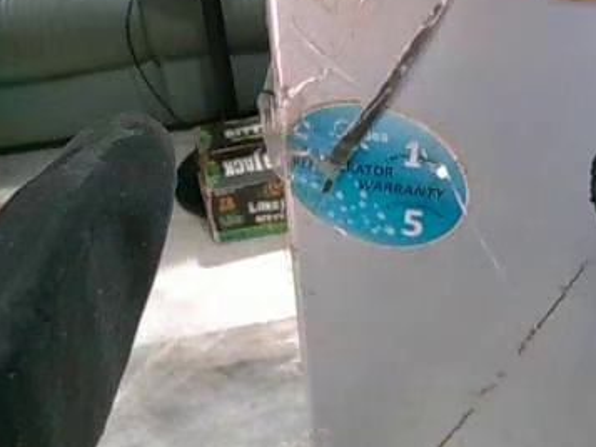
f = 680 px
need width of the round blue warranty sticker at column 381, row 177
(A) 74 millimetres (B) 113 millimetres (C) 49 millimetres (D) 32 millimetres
(A) 74 millimetres
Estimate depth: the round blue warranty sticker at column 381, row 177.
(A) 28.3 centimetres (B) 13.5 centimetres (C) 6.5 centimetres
(A) 28.3 centimetres
